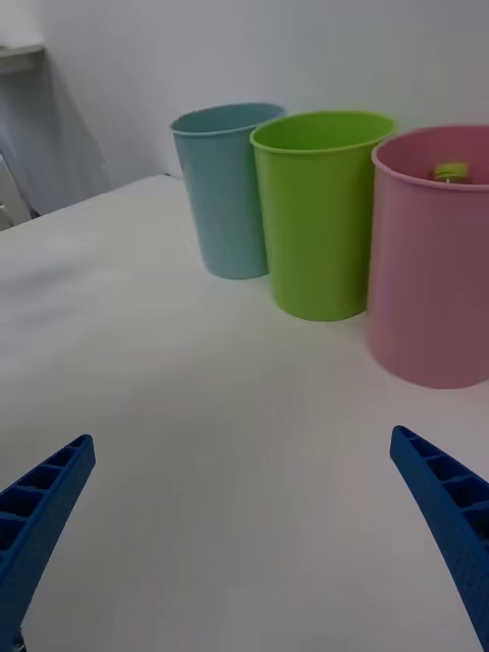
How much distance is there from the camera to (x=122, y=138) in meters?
1.15

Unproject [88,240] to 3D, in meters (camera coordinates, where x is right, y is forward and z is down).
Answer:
(-0.315, 0.828, -0.183)

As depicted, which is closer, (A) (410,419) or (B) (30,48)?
(A) (410,419)

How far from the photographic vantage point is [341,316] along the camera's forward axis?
0.53 m

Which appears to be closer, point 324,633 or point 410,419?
point 324,633

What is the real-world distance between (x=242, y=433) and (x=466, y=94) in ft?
1.47

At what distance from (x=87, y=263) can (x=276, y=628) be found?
0.66 meters

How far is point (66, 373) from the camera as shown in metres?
0.52

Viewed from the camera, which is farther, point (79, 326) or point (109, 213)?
point (109, 213)

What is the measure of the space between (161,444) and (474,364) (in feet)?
1.08

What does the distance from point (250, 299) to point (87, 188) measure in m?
1.29

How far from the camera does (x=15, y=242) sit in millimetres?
869

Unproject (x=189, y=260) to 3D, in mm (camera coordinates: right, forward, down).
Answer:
(-89, 710, -122)

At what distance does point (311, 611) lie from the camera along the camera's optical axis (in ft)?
0.94

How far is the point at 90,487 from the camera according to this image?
15.28 inches

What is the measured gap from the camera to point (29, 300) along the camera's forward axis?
26.52 inches

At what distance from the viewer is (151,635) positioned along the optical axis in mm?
289
